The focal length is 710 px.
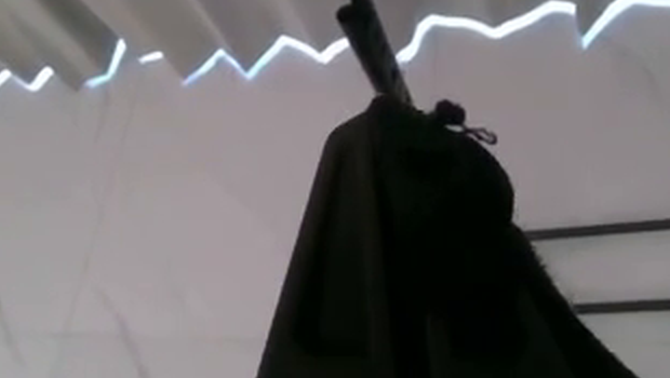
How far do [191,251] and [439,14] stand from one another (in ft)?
2.473

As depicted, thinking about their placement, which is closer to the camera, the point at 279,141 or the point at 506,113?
the point at 506,113

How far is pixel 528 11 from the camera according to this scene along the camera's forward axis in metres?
1.477

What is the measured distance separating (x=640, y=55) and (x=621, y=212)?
1.123 ft

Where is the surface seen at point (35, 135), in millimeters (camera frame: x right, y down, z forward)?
(-798, -144, 1844)

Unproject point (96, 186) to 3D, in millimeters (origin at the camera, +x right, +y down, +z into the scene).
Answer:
(-579, -5, 1690)

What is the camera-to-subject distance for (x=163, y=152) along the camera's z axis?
167.1cm

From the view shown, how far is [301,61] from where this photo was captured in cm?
165.6

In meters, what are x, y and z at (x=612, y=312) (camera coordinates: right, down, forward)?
(0.463, 0.205, 1.180)

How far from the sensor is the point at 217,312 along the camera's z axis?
4.681 feet

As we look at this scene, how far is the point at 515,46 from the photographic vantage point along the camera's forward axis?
58.23 inches

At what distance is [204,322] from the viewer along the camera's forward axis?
142.3 cm

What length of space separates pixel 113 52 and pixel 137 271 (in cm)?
65.4

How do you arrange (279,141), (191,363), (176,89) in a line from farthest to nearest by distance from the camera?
(176,89) > (279,141) > (191,363)

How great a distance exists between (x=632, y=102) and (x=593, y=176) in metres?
0.173

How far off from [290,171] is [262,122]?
0.163 meters

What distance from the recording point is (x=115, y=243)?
1590 millimetres

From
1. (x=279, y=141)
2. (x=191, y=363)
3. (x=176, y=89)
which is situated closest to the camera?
(x=191, y=363)

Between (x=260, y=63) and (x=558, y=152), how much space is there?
0.740 meters

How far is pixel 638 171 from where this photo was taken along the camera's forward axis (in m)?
1.272

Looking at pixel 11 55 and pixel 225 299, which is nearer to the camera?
pixel 225 299

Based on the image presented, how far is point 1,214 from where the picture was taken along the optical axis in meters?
1.752
